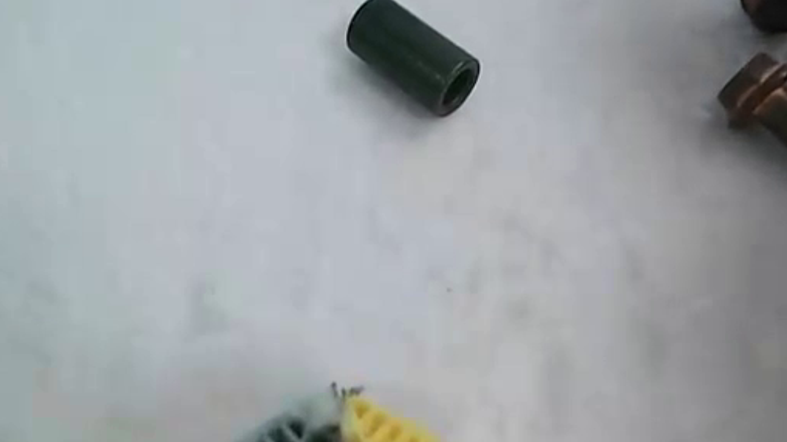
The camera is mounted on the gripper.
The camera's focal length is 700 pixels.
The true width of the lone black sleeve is 1.8 cm.
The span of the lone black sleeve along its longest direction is 4.0 cm.
